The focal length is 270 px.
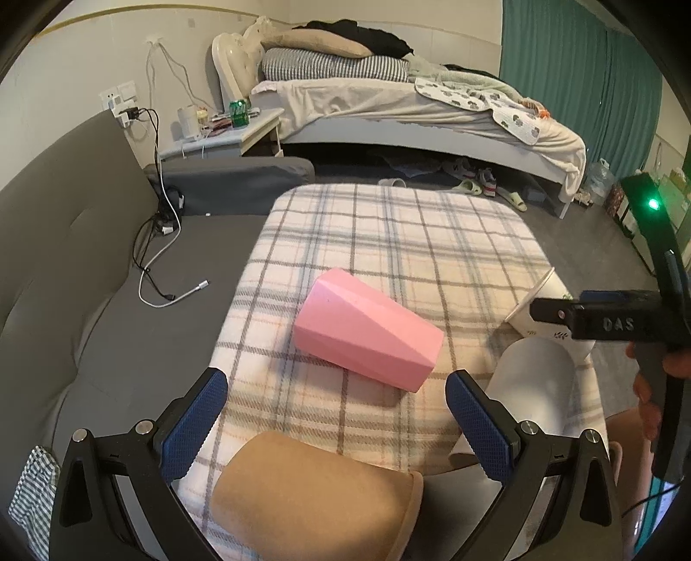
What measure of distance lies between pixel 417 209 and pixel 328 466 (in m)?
0.336

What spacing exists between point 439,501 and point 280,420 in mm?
128

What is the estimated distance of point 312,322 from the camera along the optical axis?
6.79 inches

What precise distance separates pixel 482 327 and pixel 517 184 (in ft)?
5.811

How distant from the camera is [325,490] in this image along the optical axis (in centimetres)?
9.3

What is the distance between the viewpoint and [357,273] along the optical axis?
273mm

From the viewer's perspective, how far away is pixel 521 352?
15.0 cm

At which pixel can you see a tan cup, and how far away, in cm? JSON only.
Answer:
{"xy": [320, 496], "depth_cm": 8.9}

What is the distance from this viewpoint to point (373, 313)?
0.561 ft

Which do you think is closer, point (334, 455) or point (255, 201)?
point (334, 455)

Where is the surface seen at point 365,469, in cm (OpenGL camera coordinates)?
(1.4, -8.4, -10.9)

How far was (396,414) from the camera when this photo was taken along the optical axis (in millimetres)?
183

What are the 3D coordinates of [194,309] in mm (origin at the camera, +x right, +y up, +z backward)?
(-293, -29, -497)

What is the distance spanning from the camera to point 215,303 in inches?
19.93

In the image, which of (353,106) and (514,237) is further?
(353,106)

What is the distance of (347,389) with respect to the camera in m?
0.197

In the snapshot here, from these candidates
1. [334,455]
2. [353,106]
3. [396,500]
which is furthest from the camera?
[353,106]

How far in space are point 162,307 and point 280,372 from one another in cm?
44.9
